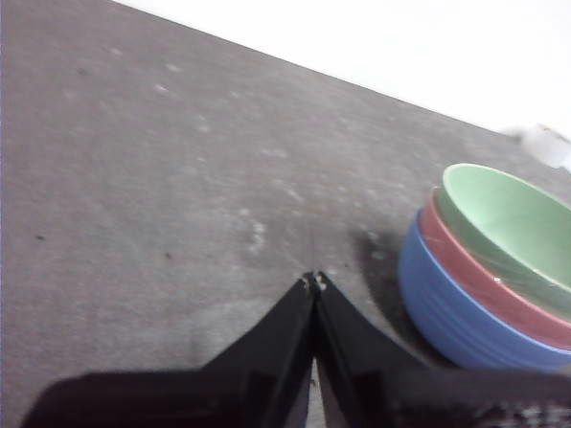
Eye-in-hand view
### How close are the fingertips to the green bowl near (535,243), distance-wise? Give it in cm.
30

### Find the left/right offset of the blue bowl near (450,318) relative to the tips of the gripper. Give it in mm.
right 84

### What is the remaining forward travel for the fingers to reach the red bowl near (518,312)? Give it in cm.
9

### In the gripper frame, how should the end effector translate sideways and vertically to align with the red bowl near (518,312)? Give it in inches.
right 4 and down 3

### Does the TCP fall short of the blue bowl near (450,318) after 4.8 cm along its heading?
yes

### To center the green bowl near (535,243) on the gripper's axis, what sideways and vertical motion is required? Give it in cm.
right 19 and down 9

